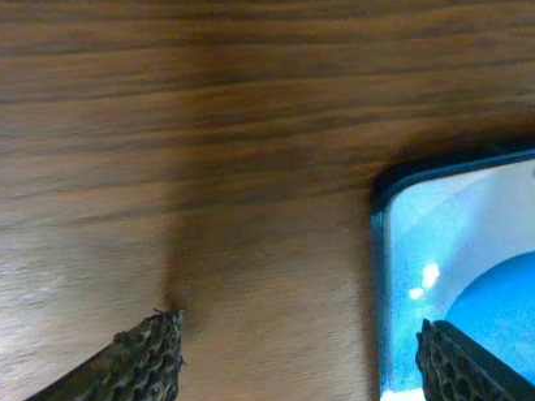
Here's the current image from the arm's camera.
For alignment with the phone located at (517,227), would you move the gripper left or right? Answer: It's right for the phone.
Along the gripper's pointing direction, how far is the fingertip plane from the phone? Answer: 12mm in the pointing direction.
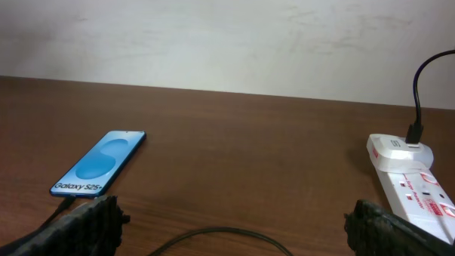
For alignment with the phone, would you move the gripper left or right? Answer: It's left for the phone.
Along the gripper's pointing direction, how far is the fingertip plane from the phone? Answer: 209mm in the pointing direction.
